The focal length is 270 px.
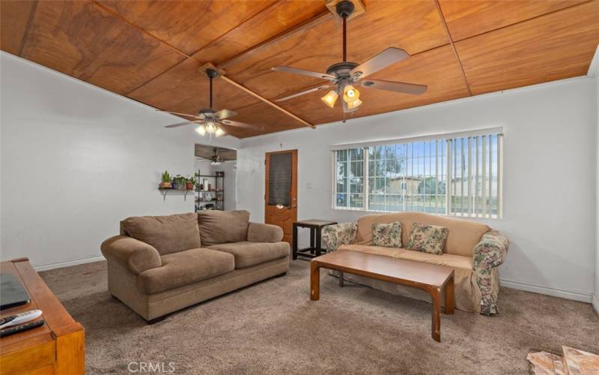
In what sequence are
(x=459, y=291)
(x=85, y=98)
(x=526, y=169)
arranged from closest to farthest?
1. (x=459, y=291)
2. (x=526, y=169)
3. (x=85, y=98)

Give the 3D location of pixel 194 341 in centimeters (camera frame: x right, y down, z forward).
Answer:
(-83, 121, 214)

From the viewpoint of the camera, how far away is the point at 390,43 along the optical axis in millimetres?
2602

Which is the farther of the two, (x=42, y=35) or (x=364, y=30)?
(x=42, y=35)

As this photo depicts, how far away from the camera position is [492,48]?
2600 millimetres

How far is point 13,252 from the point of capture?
3750mm

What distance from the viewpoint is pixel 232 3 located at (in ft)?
7.37

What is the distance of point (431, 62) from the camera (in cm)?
289

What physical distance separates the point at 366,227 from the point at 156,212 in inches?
155

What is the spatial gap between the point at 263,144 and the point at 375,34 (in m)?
4.03

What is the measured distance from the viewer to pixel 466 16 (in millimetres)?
2188

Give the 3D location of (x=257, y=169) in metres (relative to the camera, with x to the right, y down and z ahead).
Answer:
(-0.97, -0.41, 6.27)

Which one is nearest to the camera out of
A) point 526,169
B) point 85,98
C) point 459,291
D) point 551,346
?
point 551,346

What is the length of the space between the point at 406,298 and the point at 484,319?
725 mm

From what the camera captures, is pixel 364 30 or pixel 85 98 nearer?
pixel 364 30

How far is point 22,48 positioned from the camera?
3.50 m

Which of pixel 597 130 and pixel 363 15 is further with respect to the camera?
pixel 597 130

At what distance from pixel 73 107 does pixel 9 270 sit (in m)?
3.52

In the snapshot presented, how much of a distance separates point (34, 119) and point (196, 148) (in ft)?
12.1

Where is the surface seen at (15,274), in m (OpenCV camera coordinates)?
(-1.74, 0.53, 1.67)

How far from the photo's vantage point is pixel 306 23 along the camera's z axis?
2389 mm

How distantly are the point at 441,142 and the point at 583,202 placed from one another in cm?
164

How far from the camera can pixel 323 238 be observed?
3863mm
